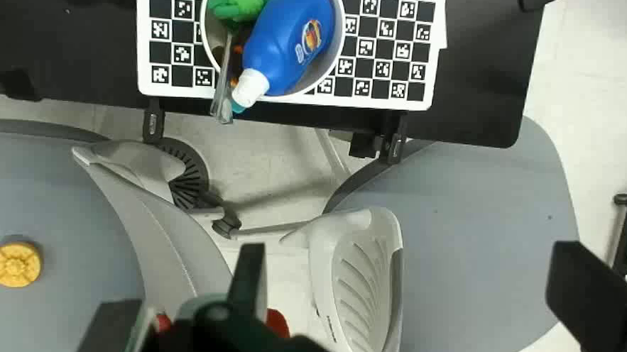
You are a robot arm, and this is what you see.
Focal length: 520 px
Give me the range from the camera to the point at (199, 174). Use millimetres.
1311 mm.
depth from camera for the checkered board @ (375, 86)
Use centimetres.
52.2 cm.
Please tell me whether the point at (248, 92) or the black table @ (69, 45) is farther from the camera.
The black table @ (69, 45).
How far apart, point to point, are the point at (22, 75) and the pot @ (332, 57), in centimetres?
31.3 cm.
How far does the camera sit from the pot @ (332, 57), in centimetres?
47.4 cm.
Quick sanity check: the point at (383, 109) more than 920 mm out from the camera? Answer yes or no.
No.
